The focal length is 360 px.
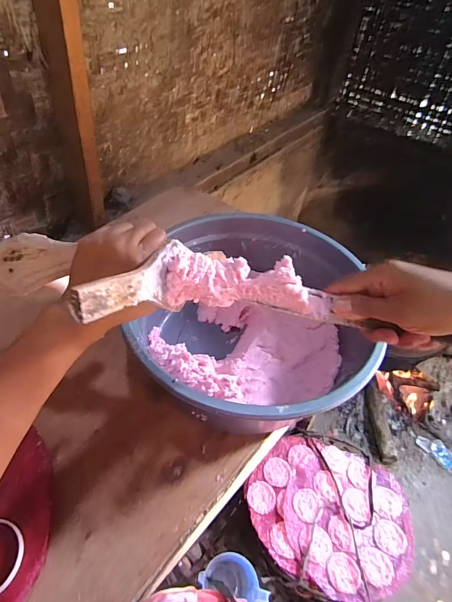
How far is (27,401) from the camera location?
31.2 centimetres

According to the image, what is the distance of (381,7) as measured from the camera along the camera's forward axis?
1.582 m

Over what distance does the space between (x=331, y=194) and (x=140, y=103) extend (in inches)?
53.23

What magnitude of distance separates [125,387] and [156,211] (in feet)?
1.752

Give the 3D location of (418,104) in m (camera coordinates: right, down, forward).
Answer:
(0.848, -0.868, 1.684)

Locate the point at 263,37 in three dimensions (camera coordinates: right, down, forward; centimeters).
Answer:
(12.5, -92.3, 129.5)

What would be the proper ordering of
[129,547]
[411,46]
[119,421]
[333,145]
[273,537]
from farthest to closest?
[333,145] > [411,46] > [273,537] > [119,421] > [129,547]

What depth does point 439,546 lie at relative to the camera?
135.8cm

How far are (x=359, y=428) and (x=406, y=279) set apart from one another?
1.538m

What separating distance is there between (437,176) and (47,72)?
180.0cm

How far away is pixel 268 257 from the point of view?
0.766m

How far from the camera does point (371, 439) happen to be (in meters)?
1.626

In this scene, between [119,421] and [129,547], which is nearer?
[129,547]

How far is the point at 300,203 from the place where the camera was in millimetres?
2189

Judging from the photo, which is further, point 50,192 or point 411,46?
point 411,46

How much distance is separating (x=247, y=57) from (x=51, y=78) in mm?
752

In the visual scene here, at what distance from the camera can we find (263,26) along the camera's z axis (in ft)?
4.151

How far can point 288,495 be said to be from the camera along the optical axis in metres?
1.015

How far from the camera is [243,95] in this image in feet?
4.588

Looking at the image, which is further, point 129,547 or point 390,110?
point 390,110

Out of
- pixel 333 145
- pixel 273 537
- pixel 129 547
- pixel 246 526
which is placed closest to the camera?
pixel 129 547

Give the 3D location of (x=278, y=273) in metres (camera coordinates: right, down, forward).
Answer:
(0.047, -0.025, 0.339)

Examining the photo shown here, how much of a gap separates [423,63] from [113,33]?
1.376m
